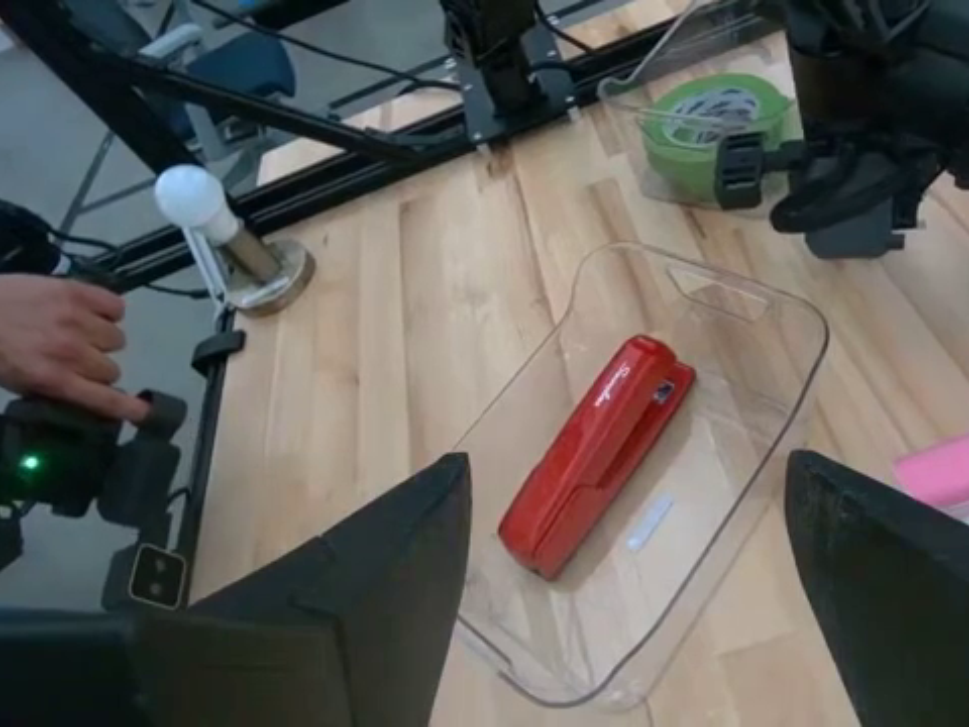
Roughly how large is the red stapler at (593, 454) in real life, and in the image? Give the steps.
Physical span ≈ 16.9 cm
Opposite edges: (519, 562), (668, 348)
Apparent span = sqrt((668 - 519)^2 + (562 - 348)^2) = 261 px
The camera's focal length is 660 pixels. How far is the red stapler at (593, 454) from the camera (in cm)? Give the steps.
Depth = focal length * physical span / apparent span = 660 * 16.9 / 261 = 42.7 cm
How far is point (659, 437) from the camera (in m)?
0.465
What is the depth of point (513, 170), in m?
0.700
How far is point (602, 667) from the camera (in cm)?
39.2
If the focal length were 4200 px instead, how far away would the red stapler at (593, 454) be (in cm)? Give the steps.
Depth = focal length * physical span / apparent span = 4200 * 16.9 / 261 = 272.0 cm
